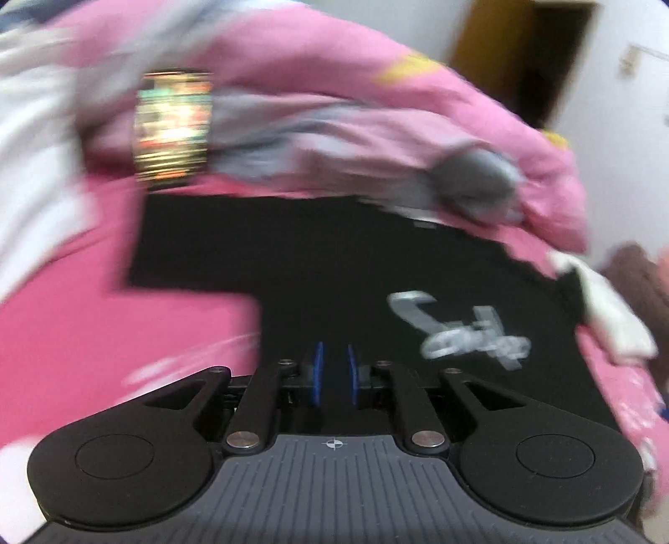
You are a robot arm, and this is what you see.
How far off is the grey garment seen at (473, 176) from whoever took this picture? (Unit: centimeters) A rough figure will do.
45 cm, roughly.
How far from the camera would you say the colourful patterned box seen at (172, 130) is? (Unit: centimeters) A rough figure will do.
I'd say 32 cm.
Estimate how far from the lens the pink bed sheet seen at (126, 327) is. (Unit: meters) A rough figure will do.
It's roughly 0.18 m from the lens.
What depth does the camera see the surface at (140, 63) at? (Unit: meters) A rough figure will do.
The depth is 0.25 m.
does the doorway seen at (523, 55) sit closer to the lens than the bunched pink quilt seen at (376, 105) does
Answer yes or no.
no
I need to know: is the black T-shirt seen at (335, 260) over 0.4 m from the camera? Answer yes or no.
no
